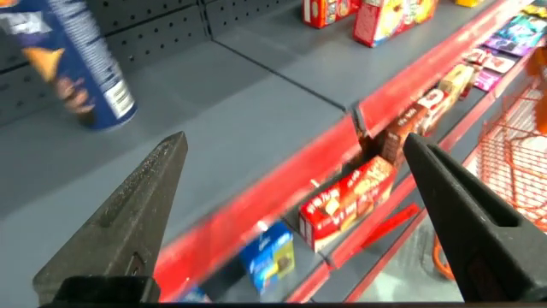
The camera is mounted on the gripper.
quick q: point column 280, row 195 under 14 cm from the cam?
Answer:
no
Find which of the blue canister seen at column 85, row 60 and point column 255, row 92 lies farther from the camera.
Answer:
The farther one is point column 255, row 92.
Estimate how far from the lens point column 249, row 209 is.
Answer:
Around 25.3 cm.
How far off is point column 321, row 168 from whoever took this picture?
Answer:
Maybe 29.8 cm.
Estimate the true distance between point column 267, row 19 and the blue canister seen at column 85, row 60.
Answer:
I'd say 32.2 cm.
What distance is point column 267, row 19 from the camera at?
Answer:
Looks like 49.9 cm.
